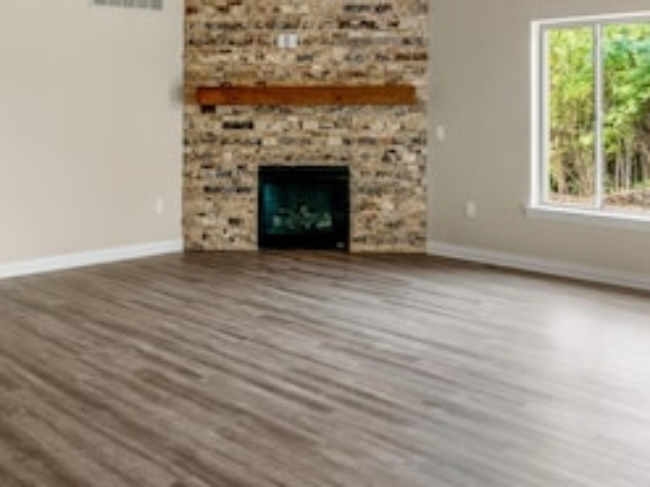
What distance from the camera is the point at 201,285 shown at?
238 inches

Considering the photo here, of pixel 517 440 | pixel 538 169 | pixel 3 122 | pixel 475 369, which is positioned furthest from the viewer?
pixel 538 169

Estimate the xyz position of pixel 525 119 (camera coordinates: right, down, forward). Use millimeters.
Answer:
(1661, -1086, 6889)

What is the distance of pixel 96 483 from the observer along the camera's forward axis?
295 cm

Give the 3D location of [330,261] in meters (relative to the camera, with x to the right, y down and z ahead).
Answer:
(0.01, 0.13, 7.06)

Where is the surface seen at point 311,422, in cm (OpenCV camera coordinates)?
(-8, 76, 360)

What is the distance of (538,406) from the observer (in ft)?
12.9

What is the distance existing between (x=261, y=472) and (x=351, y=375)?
1.19 metres

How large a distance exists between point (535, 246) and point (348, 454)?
13.5ft

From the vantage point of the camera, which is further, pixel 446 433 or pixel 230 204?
pixel 230 204

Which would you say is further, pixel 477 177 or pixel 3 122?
pixel 477 177

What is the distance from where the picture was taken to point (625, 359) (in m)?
4.72

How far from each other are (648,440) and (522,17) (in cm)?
416

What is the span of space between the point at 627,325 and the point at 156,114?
13.6ft

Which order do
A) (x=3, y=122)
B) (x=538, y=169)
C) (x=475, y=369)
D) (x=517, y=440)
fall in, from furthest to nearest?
(x=538, y=169) → (x=3, y=122) → (x=475, y=369) → (x=517, y=440)

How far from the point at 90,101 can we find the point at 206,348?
295 cm

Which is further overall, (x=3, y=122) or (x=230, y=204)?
(x=230, y=204)

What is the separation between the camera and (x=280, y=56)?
727 cm

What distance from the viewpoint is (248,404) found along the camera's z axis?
3767mm

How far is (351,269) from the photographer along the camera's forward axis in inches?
267

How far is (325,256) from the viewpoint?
729cm

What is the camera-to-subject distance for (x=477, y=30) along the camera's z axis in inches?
276

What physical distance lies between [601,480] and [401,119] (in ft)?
15.4
